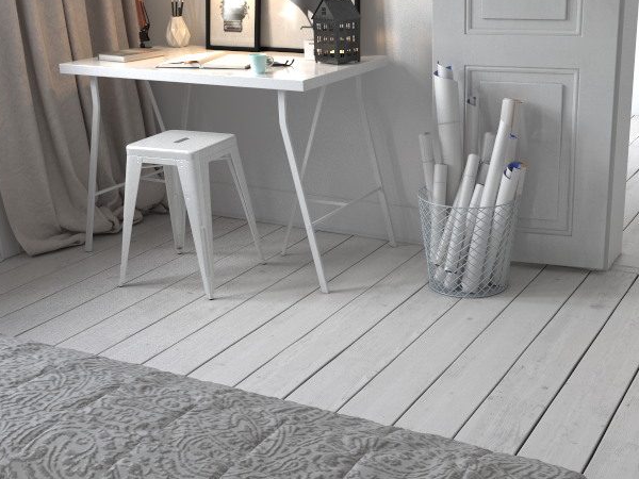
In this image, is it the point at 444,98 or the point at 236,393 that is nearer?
the point at 236,393

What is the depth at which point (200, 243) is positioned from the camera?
3.41m

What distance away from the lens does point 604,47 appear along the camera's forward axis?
3.24 m

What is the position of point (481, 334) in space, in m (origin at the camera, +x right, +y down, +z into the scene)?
(0.53, 0.31, 3.04)

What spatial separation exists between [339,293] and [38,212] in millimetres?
1365

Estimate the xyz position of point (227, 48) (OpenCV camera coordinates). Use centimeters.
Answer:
(-38, -79, 397)

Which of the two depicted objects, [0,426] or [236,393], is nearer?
[0,426]

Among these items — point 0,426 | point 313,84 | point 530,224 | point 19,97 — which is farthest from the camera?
point 19,97

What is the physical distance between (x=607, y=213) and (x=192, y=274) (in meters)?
1.60

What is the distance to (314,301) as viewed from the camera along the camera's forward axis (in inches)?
133

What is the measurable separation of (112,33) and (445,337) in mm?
2022

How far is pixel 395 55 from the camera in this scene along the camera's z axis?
3.73 meters

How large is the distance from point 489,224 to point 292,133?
114cm

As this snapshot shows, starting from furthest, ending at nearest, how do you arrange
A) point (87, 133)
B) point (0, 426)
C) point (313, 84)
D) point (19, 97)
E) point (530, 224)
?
point (87, 133), point (19, 97), point (530, 224), point (313, 84), point (0, 426)

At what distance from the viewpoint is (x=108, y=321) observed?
3.29 metres

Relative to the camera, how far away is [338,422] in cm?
141

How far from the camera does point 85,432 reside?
135 cm

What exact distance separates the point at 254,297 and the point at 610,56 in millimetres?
1528

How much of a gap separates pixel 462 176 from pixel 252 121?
1.14m

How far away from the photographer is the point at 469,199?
132 inches

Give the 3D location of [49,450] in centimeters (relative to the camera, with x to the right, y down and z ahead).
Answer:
(-37, 29, 132)

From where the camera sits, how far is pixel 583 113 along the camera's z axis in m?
3.34

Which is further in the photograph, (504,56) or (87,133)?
(87,133)
